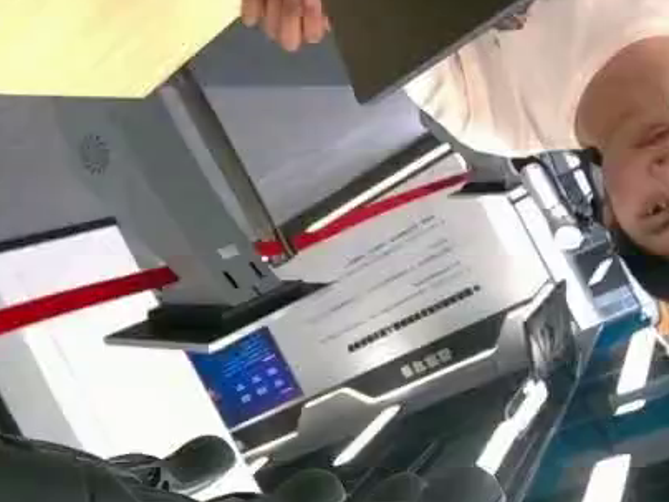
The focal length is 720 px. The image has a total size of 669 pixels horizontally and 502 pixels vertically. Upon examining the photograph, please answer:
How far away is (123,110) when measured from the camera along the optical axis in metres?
1.644

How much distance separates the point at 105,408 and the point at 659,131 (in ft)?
11.274

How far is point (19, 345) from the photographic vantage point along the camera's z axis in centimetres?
356.6

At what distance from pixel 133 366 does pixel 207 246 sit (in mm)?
2606

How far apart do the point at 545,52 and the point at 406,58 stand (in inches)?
26.33

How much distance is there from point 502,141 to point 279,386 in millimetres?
8332

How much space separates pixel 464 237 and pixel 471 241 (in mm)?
84

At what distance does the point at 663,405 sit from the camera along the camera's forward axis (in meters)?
4.461

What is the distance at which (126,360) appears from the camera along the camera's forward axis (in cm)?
399.5

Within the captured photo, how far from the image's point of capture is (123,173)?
5.412 feet

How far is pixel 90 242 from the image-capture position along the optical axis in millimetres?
4191

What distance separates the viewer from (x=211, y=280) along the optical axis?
1605 mm

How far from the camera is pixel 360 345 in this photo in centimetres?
887.3

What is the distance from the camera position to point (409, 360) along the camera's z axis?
28.402 feet

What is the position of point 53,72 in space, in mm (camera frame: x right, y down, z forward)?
(-268, -170, 689)

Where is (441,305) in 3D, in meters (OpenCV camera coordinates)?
(1.243, 0.654, 8.401)

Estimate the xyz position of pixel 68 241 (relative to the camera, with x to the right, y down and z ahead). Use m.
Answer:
(-1.526, -0.053, 4.072)
